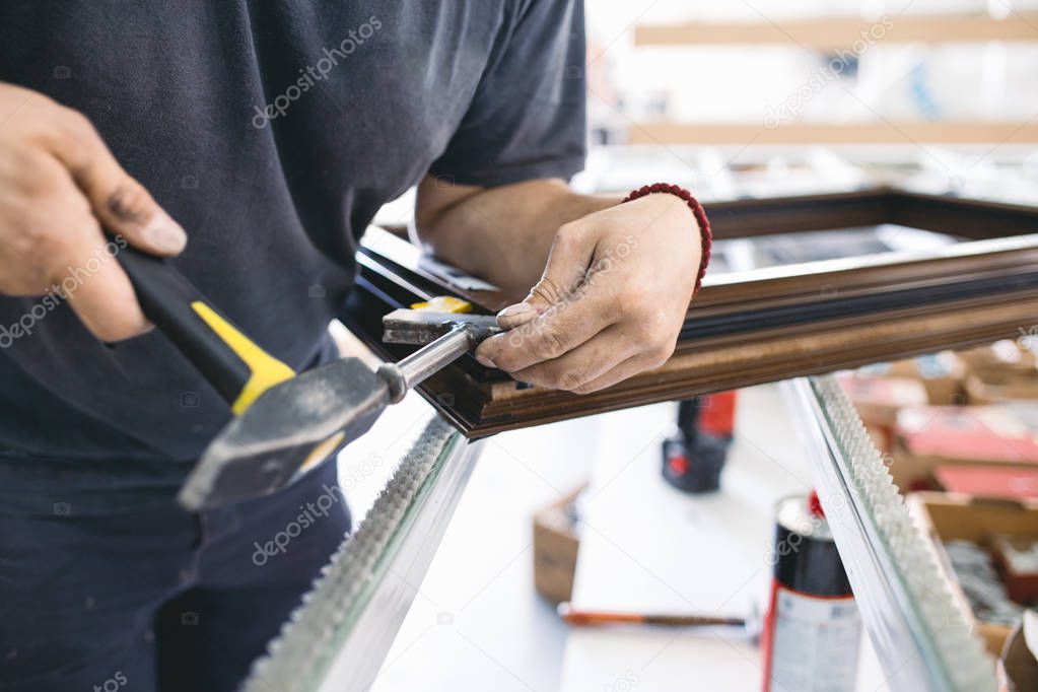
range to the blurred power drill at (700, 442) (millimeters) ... 939
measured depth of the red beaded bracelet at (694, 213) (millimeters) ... 629
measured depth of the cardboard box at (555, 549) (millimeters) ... 783
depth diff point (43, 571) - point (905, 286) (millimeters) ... -100
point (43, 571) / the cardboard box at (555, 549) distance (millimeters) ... 363
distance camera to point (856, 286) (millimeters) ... 707
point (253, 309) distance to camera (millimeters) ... 646
